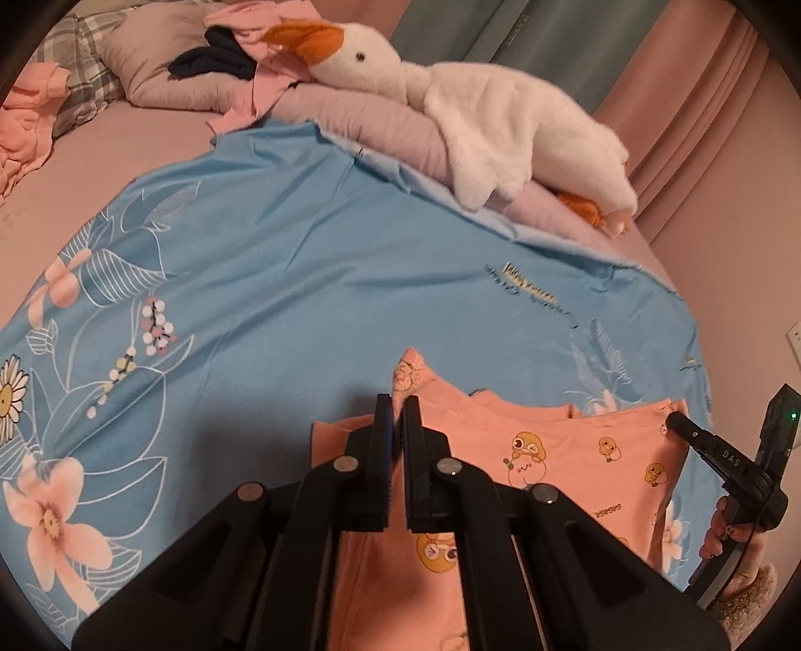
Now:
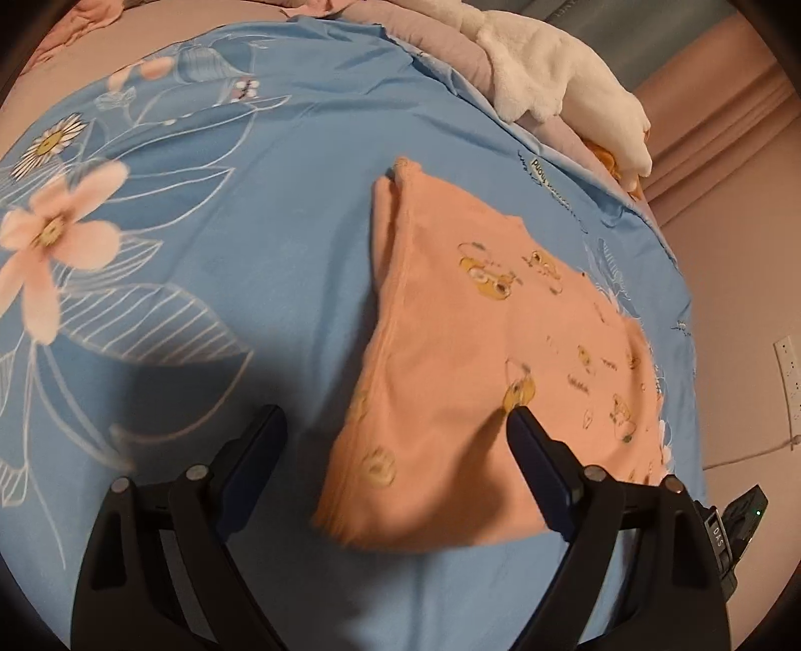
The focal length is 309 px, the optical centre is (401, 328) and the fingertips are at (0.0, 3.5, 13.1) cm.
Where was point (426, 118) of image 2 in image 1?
[364, 283]
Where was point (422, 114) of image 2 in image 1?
[358, 279]
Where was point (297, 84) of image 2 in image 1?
[208, 285]
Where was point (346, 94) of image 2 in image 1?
[265, 278]
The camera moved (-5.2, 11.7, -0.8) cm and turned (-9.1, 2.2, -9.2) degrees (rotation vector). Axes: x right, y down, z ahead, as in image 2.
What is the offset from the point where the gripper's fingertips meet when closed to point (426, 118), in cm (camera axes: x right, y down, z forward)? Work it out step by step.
Match in image 1: (364, 283)
Lens distortion: too large to triangulate
Depth by eye ≈ 24.1 cm
Right of the camera ≈ 2.4 cm
Down from the camera ≈ -19.7 cm
Offset = (right, down, depth) − fingertips = (2.4, -19.7, 24.1) − (0.0, 3.5, 13.1) = (2.4, -23.2, 11.0) cm
Between the fingers? no
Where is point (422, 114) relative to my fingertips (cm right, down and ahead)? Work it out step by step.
Match in image 1: (358, 279)
Lens distortion: too large to triangulate
Depth by eye ≈ 23.8 cm
Right of the camera ≈ 1.9 cm
Down from the camera ≈ -20.0 cm
Offset = (right, down, depth) − fingertips = (1.9, -20.0, 23.8) − (0.0, 3.5, 13.1) = (1.9, -23.5, 10.7) cm
Between the fingers? no
